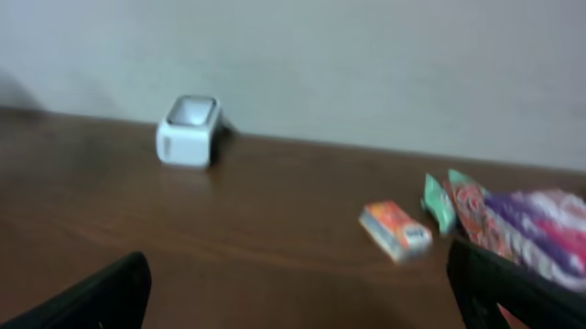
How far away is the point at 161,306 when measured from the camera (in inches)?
10.71

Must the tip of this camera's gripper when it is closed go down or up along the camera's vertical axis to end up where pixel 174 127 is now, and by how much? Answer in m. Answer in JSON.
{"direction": "up", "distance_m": 0.093}

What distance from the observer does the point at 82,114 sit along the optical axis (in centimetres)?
66.6

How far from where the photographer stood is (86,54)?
0.602m

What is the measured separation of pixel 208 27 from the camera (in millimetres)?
551

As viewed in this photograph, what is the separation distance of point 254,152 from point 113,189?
9.45 inches

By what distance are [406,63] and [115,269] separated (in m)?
0.570

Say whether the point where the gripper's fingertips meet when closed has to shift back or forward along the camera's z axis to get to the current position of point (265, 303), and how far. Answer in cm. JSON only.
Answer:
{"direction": "forward", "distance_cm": 18.9}

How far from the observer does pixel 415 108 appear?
57.6 centimetres

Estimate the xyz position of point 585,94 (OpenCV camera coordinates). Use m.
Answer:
(0.533, -0.124, 0.532)

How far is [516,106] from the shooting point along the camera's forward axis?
0.554 m

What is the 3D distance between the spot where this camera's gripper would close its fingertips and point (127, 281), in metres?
0.047

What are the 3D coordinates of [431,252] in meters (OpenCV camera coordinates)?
(0.172, 0.109, 0.360)

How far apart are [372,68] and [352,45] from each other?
5.7 cm

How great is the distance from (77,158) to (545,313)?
598 mm

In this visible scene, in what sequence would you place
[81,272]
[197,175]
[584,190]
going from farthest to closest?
[584,190], [197,175], [81,272]

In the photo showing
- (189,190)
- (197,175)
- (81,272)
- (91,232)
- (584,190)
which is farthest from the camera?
(584,190)

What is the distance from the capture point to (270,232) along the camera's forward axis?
1.217 feet

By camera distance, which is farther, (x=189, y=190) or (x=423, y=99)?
(x=423, y=99)

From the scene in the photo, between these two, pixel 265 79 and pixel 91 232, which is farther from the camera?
pixel 265 79

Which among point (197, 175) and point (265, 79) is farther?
point (265, 79)

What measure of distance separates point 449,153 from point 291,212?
1.297ft

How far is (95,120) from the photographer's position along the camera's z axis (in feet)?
2.105

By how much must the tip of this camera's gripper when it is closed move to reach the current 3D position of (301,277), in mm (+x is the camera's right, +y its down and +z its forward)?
(12, 86, 219)

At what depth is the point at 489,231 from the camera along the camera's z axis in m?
0.349

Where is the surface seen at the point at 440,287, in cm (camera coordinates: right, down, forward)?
(16.1, 13.3, 31.5)

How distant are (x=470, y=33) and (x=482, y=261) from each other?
560 mm
